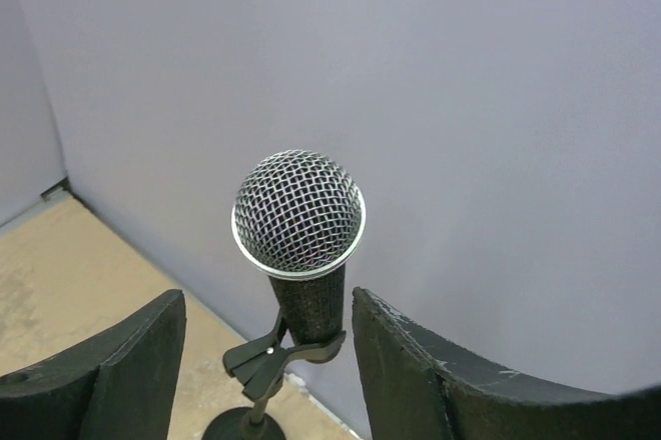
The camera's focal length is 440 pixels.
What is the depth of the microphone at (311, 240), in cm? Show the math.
True size ≈ 4.6 cm
Edges: (261, 270), (365, 209)
Size in the image = √((365 - 261)² + (270 - 209)²) = 121 px
Depth = focal length × true size / size in the image = 440 × 4.6 / 121 = 16.7 cm
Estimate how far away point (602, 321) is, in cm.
30.0
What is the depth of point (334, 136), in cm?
35.4
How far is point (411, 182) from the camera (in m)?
0.331
